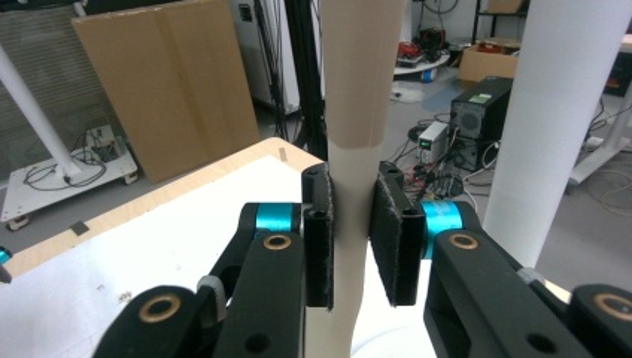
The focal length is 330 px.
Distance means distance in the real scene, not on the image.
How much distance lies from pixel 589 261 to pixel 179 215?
1.381 m

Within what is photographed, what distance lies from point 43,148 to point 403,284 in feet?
8.989

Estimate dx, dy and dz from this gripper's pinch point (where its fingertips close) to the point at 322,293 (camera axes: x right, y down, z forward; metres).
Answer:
(-0.007, 0.023, -0.029)

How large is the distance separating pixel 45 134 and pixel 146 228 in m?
1.807

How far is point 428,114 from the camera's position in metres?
2.290

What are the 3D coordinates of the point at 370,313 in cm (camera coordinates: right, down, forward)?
(6.2, 15.4, 36.6)

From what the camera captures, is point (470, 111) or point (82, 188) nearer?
point (470, 111)

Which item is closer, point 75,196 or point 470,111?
point 470,111

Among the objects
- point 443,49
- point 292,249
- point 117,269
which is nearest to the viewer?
point 292,249

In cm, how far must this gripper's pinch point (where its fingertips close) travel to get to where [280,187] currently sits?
49.3

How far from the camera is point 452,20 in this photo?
3.053 meters

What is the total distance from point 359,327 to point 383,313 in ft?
0.104

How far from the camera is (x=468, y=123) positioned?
154.3 centimetres

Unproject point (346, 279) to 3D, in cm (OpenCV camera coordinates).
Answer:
(1.1, 3.7, 12.0)

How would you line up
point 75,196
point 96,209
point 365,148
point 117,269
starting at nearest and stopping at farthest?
point 365,148
point 117,269
point 96,209
point 75,196

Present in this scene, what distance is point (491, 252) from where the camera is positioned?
0.064m

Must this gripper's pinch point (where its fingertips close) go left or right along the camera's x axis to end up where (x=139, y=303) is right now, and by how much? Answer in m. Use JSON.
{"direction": "left", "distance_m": 0.038}

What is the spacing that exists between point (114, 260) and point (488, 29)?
11.024 ft

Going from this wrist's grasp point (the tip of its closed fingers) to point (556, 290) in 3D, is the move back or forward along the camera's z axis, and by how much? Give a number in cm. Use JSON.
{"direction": "forward", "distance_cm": 27.2}

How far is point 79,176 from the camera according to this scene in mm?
1934

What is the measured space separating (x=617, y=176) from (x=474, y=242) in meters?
1.989

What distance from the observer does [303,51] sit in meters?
1.409

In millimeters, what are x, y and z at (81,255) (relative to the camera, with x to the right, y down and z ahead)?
(-374, 123, 512)

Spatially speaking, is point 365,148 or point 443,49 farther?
point 443,49

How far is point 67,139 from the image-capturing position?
216.9 cm

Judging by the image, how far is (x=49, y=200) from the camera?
1.773 metres

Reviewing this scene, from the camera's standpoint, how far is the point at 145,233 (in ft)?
1.764
